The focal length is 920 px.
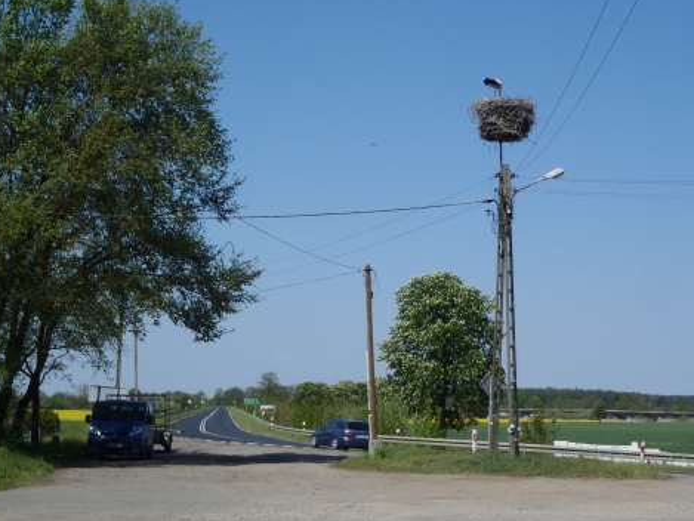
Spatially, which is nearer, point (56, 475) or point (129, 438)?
point (56, 475)

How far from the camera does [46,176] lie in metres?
27.6

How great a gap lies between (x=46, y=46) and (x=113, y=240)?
6.21m

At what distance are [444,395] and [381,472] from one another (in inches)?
698

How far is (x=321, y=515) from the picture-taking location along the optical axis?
51.7 feet

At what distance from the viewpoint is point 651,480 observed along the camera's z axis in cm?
2400

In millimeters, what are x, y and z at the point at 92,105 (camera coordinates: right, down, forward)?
(-7802, -4741, 28132)

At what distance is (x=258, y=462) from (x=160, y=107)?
12314 mm

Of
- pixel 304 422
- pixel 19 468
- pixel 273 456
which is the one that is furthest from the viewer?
pixel 304 422

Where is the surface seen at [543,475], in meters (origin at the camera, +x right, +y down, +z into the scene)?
(5.30, 5.80, 24.66)

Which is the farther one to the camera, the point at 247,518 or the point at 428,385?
the point at 428,385

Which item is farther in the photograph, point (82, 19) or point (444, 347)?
point (444, 347)

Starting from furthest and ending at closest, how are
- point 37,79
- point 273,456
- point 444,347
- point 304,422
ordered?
point 304,422 → point 444,347 → point 273,456 → point 37,79

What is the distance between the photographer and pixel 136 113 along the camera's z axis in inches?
1164

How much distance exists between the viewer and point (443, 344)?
4376cm

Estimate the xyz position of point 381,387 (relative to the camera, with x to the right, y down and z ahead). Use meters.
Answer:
(1.75, 6.48, 46.93)

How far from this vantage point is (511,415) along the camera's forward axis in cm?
2654

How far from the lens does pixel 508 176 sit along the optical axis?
1072 inches

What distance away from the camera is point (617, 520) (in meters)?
15.3

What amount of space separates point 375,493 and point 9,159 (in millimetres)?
14825

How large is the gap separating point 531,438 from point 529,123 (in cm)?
1646

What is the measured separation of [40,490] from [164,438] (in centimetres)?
1927

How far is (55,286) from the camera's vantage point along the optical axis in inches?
1061
